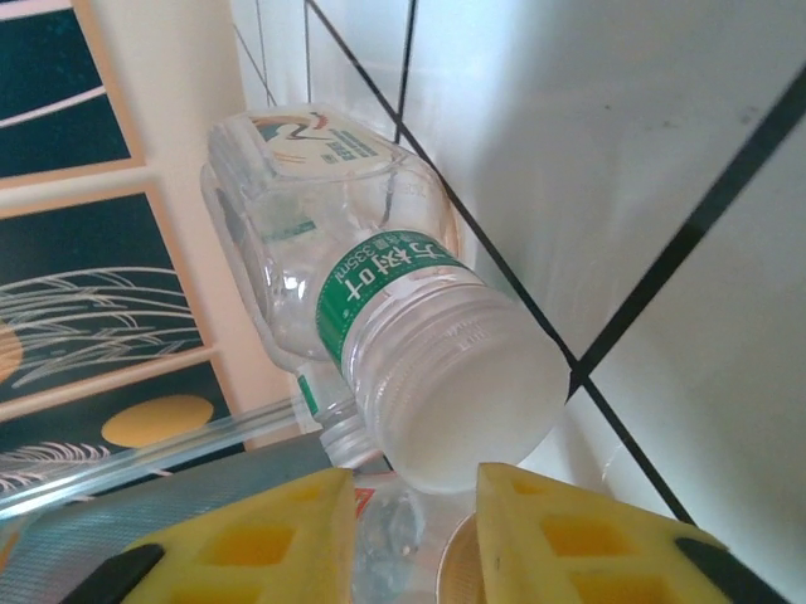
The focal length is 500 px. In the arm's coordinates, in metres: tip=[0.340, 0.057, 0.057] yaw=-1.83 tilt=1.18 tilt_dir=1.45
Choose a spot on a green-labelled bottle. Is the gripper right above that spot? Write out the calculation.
Green-labelled bottle: at (403, 339)
Going straight down, the gripper lands at: (454, 475)
Error right in the image ≈ -0.016 m
Error up in the image ≈ 0.023 m
Image right, in the arm's axes = (cos(yaw), sin(yaw)) = (cos(-1.83), sin(-1.83)) = (-0.256, -0.967)
Image up, in the arm's axes = (-sin(yaw), cos(yaw)) = (0.967, -0.256)
Move = error right * image right + error up * image up = -0.016 * (-0.256, -0.967) + 0.023 * (0.967, -0.256) = (0.026, 0.010) m
Goal = tip + move = (0.340, 0.057) + (0.026, 0.010) = (0.366, 0.067) m
Length of the move = sqrt(0.026^2 + 0.010^2) = 0.028 m
Lined up (within 0.02 m)? 0.028 >= 0.02, so no
